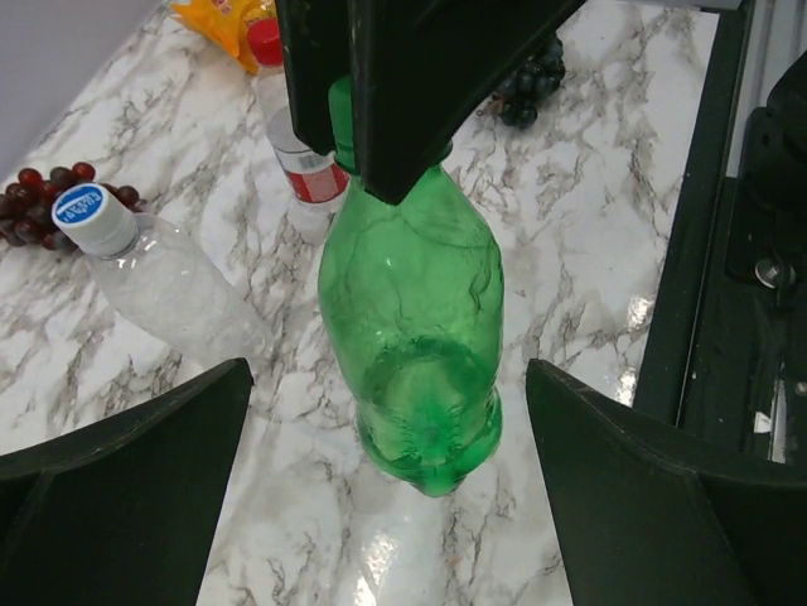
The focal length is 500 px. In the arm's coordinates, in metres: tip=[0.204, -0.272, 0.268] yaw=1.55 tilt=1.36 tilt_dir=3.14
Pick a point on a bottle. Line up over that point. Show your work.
Bottle: at (410, 270)
Going straight down, the gripper lands at: (385, 371)
Error right in the picture ≈ 0.011 m
Error up in the picture ≈ 0.018 m
Picture right, in the arm's axes = (cos(yaw), sin(yaw)) = (cos(1.55), sin(1.55)) = (0.021, 1.000)
Picture up, in the arm's axes = (-sin(yaw), cos(yaw)) = (-1.000, 0.021)
Move = error right × picture right + error up × picture up = 0.011 × (0.021, 1.000) + 0.018 × (-1.000, 0.021) = (-0.018, 0.011) m
New position = tip + move = (0.204, -0.272) + (-0.018, 0.011) = (0.186, -0.261) m
Distance to move = √((-0.018)² + 0.011²) = 0.021 m
Lined up already (within 0.02 m)? 0.021 ≥ 0.02, so no
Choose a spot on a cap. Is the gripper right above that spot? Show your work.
Cap: at (88, 213)
Going straight down, the gripper lands at: (385, 371)
Error right in the picture ≈ -0.157 m
Error up in the picture ≈ 0.105 m
Picture right, in the arm's axes = (cos(yaw), sin(yaw)) = (cos(1.55), sin(1.55)) = (0.021, 1.000)
Picture up, in the arm's axes = (-sin(yaw), cos(yaw)) = (-1.000, 0.021)
Move = error right × picture right + error up × picture up = -0.157 × (0.021, 1.000) + 0.105 × (-1.000, 0.021) = (-0.108, -0.155) m
New position = tip + move = (0.204, -0.272) + (-0.108, -0.155) = (0.096, -0.427) m
Distance to move = √((-0.108)² + (-0.155)²) = 0.189 m
Lined up (within 0.02 m)? 0.189 ≥ 0.02, so no
